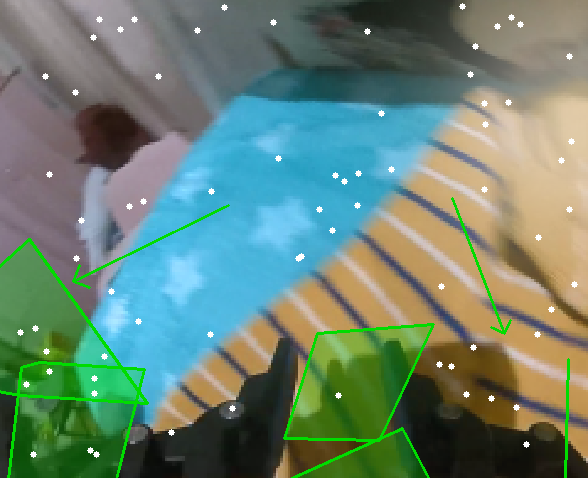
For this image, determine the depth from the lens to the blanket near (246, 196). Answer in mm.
310 mm
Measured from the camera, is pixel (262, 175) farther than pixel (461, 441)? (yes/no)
Yes
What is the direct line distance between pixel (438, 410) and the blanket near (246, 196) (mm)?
267 mm
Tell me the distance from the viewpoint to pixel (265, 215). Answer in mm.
286 mm
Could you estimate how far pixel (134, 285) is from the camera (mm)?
338 mm
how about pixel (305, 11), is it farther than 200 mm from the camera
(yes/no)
Yes
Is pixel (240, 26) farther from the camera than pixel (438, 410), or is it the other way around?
Pixel (240, 26)
